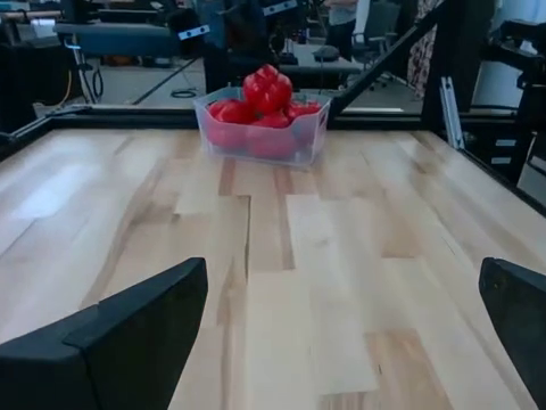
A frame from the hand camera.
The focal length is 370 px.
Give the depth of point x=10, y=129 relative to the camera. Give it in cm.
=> 140.9 centimeters.
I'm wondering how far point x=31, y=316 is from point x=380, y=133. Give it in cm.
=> 62.2 centimeters.
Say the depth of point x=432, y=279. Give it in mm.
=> 330 millimeters.
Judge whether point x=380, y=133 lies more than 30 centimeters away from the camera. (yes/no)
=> Yes.
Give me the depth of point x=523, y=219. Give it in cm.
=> 42.1 centimeters.
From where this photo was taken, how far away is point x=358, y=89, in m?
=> 0.706 meters.
